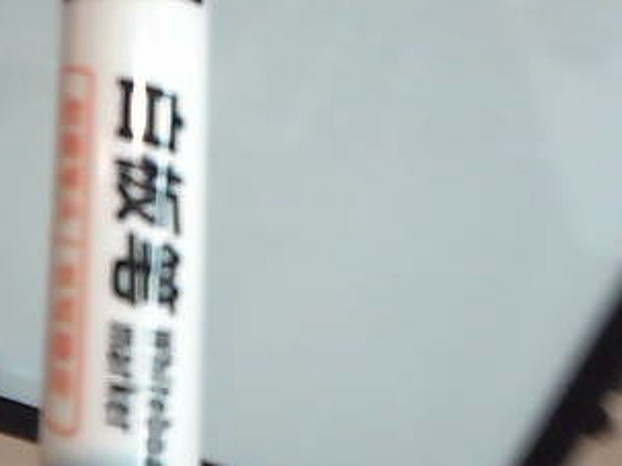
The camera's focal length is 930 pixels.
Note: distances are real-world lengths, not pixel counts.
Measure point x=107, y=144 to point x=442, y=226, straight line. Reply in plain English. Close to 25.6 inches.
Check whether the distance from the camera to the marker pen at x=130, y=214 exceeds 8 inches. no
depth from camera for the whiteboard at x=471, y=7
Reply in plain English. The camera is 25.2 inches from the whiteboard at x=471, y=7.
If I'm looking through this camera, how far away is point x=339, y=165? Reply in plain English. Estimated at 27.9 inches.
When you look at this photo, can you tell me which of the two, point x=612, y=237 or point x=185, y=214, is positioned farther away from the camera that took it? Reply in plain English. The more distant is point x=612, y=237.
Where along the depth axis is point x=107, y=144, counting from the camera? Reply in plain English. 3.6 inches, roughly.
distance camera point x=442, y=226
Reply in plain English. Maybe 28.7 inches.
